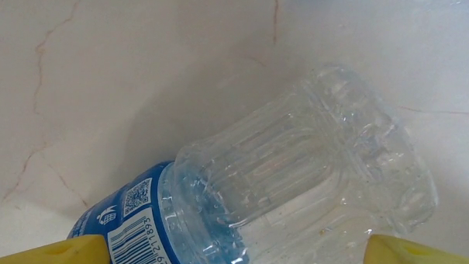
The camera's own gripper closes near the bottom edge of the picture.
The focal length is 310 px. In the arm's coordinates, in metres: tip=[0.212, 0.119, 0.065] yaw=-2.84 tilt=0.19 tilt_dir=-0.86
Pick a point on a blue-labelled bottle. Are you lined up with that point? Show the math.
Blue-labelled bottle: pixel (296, 197)
Spot straight below the gripper: (243, 192)
Offset right in the image ≈ 0.024 m
Offset up in the image ≈ -0.005 m
Image right, in the arm's axes = (cos(yaw), sin(yaw)) = (cos(-2.84), sin(-2.84)) = (-0.955, -0.297)
Image up, in the arm's axes = (-sin(yaw), cos(yaw)) = (0.297, -0.955)
Move = offset right × image right + offset up × image up = 0.024 × (-0.955, -0.297) + (-0.005) × (0.297, -0.955) = (-0.024, -0.002) m
Goal = tip + move = (0.212, 0.119) + (-0.024, -0.002) = (0.188, 0.117) m
Distance to move = √((-0.024)² + (-0.002)²) = 0.024 m
Lined up (within 0.02 m)? 0.024 ≥ 0.02, so no
